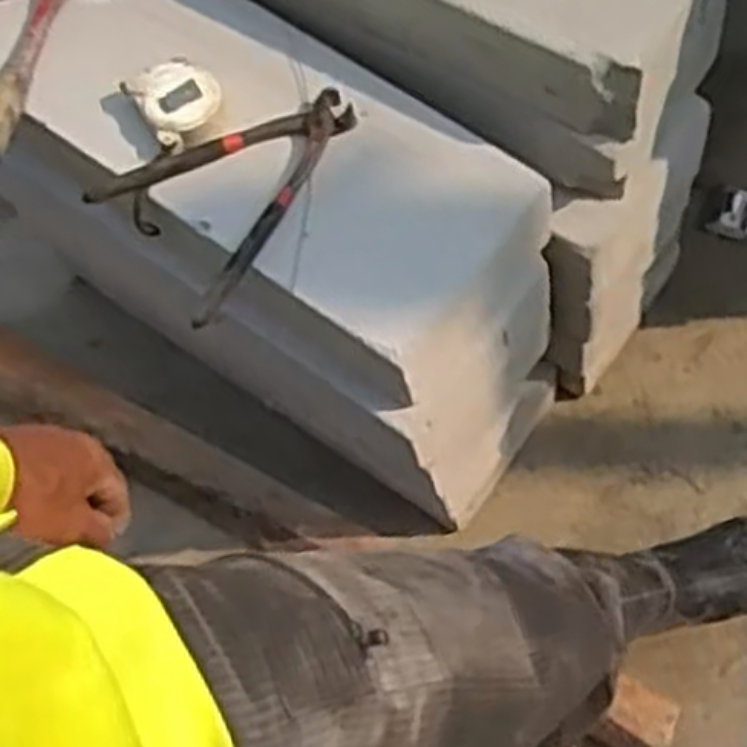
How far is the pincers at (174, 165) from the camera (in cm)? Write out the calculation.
Edge pixels: (83, 201), (356, 113)
Real size ≈ 23.1 cm
Size in the image = √((356 − 83)² + (201 − 113)²) = 287 px
Focal length ≈ 1190 px
Depth = focal length × real size ÷ size in the image = 1190 × 23.1 ÷ 287 = 95.8 cm
